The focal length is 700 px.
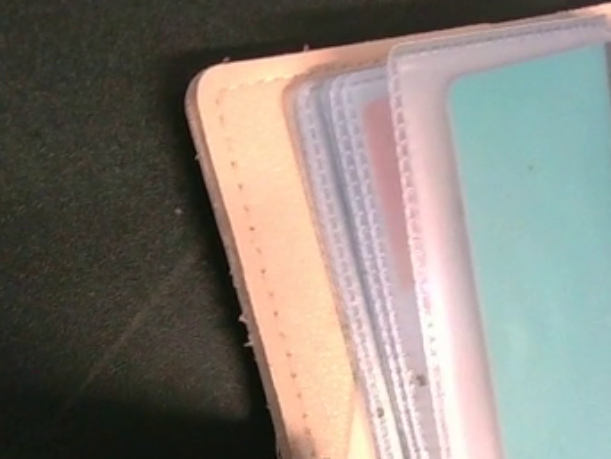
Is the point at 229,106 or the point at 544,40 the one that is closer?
the point at 229,106

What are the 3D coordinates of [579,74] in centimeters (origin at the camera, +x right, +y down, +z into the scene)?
(4.4, -2.5, 11.4)

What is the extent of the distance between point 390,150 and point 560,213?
0.108ft

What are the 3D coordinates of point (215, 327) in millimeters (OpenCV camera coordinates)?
(-12, 14, 96)

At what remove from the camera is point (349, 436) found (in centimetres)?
10.0

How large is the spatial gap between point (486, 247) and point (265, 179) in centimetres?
3.7

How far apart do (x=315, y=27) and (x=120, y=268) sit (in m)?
0.047

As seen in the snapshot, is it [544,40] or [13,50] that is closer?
[13,50]

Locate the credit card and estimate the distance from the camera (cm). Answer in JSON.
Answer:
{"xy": [552, 331], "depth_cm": 11.5}

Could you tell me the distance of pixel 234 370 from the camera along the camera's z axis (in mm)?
96

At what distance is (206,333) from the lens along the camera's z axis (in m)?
0.095

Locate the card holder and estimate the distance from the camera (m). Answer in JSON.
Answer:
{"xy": [252, 259], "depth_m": 0.094}

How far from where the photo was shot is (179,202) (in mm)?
95

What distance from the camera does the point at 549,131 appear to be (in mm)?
112

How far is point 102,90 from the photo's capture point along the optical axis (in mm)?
91

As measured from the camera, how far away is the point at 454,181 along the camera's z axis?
4.18 inches

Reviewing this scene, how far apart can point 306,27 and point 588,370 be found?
0.074 meters

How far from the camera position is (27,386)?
0.272ft
